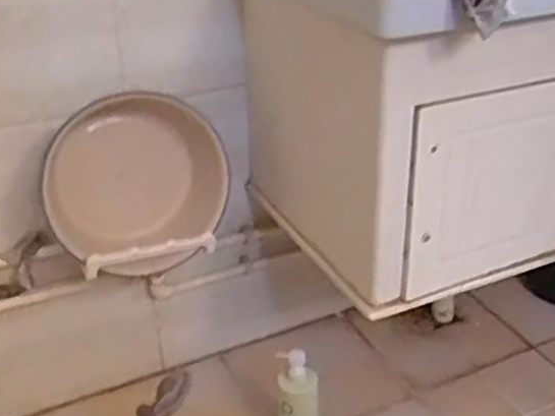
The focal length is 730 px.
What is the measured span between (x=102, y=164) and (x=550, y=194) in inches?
29.24

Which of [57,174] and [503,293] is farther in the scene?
[503,293]

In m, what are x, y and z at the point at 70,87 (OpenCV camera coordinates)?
(-0.330, -0.193, 1.190)

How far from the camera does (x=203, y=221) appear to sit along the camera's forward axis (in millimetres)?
1312

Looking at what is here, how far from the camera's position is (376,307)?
1.069 m

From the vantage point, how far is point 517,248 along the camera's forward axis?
3.728ft

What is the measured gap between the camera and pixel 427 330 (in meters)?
1.627

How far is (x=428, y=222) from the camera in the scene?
102.1 centimetres

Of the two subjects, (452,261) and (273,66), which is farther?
(273,66)

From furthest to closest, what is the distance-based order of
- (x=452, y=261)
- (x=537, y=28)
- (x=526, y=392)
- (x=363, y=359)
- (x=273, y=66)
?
(x=363, y=359), (x=526, y=392), (x=273, y=66), (x=452, y=261), (x=537, y=28)

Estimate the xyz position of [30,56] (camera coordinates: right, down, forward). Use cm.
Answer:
(-38.0, -23.4, 114.6)

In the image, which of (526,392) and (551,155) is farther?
(526,392)

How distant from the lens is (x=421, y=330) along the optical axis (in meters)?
1.628

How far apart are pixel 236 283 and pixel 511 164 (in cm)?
67.8

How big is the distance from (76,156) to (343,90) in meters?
0.492

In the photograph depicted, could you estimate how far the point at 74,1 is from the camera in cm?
114.1

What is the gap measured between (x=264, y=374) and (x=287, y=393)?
347 mm

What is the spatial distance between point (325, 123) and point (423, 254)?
0.803 feet

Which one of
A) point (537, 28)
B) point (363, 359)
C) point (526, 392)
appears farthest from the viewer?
point (363, 359)

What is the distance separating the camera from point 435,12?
85.2cm

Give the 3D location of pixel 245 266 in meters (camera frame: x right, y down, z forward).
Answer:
(-0.063, 0.121, 1.500)

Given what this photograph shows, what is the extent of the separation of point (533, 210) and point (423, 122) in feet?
1.047

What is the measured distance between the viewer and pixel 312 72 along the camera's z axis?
1090mm
